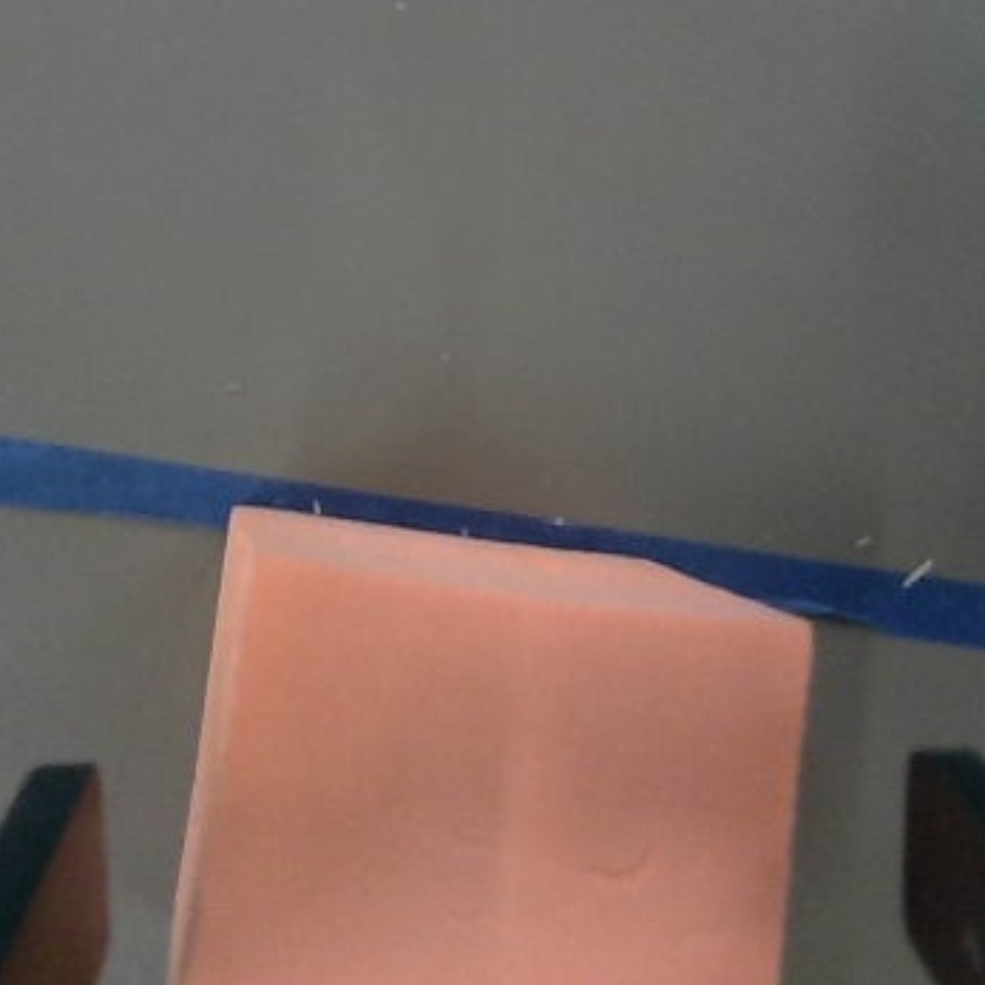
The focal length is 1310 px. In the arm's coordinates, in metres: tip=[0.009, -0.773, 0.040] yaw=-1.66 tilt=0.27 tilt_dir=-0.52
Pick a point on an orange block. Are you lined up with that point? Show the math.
Orange block: at (495, 765)
Spot straight below the gripper: (497, 793)
Offset right in the image ≈ -0.005 m
Offset up in the image ≈ 0.010 m
Image right, in the arm's axes = (cos(yaw), sin(yaw)) = (cos(-1.66), sin(-1.66)) = (-0.089, -0.996)
Image up, in the arm's axes = (-sin(yaw), cos(yaw)) = (0.996, -0.089)
Move = offset right × image right + offset up × image up = -0.005 × (-0.089, -0.996) + 0.010 × (0.996, -0.089) = (0.010, 0.004) m
Target = tip + move = (0.009, -0.773) + (0.010, 0.004) = (0.019, -0.769) m
Length of the move = √(0.010² + 0.004²) = 0.011 m
Lined up (within 0.02 m)? 0.011 < 0.02, so yes
